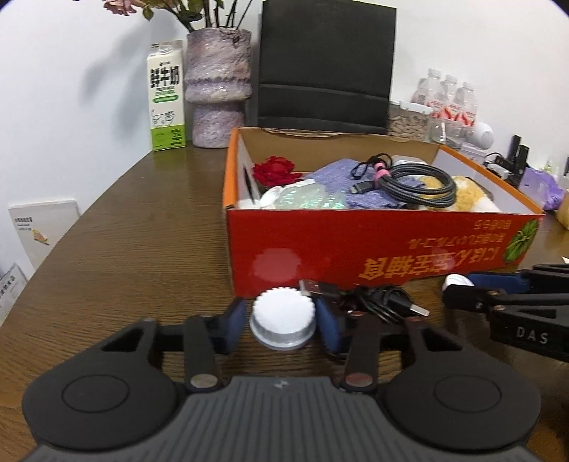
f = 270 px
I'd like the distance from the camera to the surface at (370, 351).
about 7.3 centimeters
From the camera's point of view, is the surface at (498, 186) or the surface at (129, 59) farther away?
the surface at (129, 59)
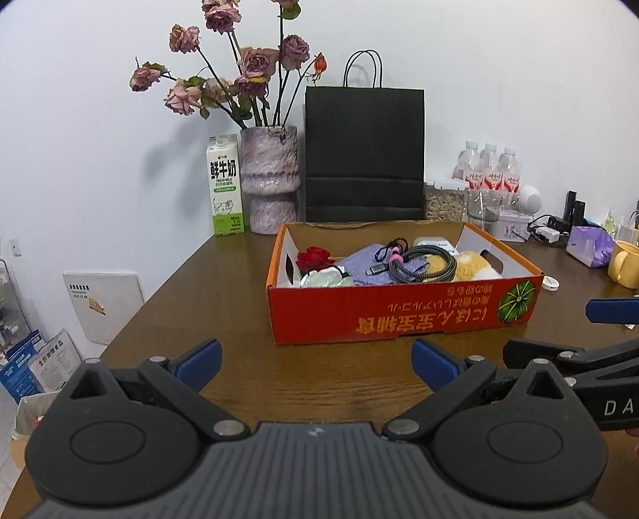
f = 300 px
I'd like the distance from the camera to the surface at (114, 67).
about 58.4 centimeters
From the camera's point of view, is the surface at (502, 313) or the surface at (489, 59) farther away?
the surface at (489, 59)
